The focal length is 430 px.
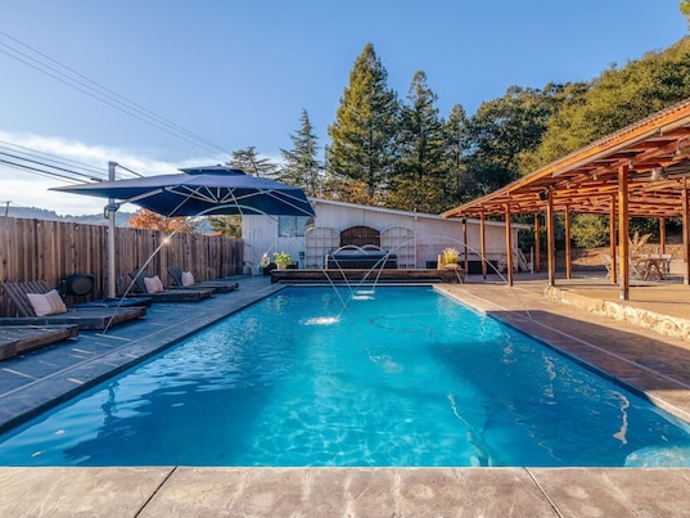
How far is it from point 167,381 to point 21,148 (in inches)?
708

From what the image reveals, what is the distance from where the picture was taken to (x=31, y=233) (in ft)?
25.4

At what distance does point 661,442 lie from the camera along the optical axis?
122 inches

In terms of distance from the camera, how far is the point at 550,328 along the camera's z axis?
669 cm

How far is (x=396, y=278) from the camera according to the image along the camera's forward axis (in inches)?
610

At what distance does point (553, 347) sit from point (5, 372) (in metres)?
6.28

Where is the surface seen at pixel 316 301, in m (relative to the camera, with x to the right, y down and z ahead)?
(-0.76, 1.14, 11.58)

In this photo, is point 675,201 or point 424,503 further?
point 675,201

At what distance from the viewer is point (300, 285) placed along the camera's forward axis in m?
15.3

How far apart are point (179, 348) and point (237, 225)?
3181cm

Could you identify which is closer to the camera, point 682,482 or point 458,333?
point 682,482

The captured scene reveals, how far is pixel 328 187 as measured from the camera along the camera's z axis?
112 feet

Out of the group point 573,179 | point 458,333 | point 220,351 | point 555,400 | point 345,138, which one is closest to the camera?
point 555,400

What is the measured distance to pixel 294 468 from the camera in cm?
249

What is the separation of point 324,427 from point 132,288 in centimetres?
813

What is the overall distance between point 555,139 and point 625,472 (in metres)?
26.7

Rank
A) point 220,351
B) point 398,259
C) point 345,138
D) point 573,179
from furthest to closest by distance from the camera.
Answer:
1. point 345,138
2. point 398,259
3. point 573,179
4. point 220,351

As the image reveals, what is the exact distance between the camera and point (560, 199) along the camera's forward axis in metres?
13.2

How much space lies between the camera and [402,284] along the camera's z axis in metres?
15.1

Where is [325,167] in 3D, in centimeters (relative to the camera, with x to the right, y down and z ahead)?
(-158, -745, 3519)

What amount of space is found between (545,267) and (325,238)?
11.4m

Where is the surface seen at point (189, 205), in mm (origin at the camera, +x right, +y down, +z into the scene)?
(-3426, -1189, 9492)

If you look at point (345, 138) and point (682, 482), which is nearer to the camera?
point (682, 482)
